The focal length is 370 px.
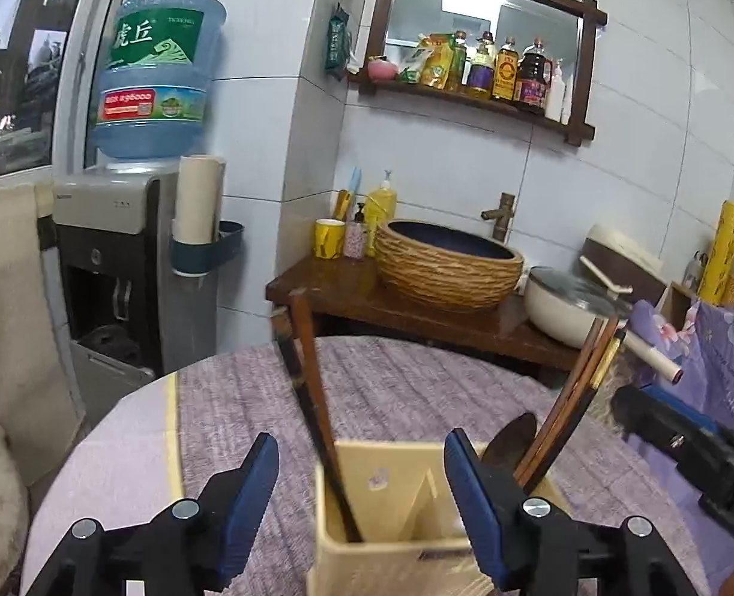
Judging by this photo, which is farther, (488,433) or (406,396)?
(406,396)

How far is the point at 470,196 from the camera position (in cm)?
110.0

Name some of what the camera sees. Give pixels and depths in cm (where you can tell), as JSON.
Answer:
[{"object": "water dispenser", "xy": [120, 275]}, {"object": "purple cloth", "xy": [407, 382], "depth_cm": 53.2}, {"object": "cream two-compartment utensil holder", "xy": [389, 576], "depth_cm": 14.8}, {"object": "metal spoon", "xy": [509, 438], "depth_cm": 19.9}]

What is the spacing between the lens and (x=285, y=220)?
85.9 cm

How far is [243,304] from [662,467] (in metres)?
1.120

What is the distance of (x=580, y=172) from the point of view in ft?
3.271

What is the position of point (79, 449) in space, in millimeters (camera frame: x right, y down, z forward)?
(-314, 154, 283)

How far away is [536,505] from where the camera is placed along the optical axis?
0.072 meters

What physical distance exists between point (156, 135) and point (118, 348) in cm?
49.8

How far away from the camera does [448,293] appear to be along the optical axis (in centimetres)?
78.6

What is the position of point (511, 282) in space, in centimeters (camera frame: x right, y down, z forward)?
(33.5, -4.1, 81.0)

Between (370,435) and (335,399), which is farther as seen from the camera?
(335,399)

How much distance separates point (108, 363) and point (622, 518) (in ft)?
3.309

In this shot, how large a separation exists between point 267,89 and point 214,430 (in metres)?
0.716

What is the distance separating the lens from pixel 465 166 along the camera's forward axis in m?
1.072

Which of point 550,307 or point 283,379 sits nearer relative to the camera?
point 283,379

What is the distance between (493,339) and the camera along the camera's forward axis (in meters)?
0.748

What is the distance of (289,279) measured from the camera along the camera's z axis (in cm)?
86.4
